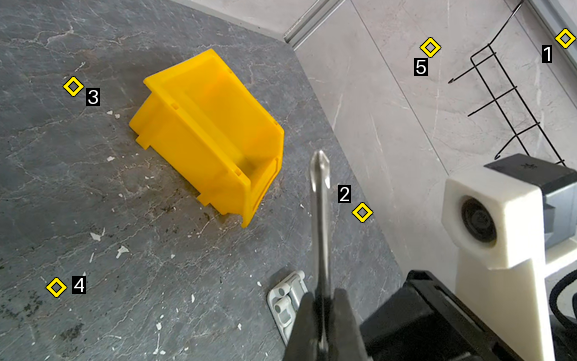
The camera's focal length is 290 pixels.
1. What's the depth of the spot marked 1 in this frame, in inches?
Approximately 16.4 inches.
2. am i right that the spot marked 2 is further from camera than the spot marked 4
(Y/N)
Y.
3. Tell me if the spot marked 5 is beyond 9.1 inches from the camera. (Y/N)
Y.
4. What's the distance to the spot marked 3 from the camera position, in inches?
Approximately 12.7 inches.
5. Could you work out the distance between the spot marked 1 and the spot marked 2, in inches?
Approximately 18.8 inches.
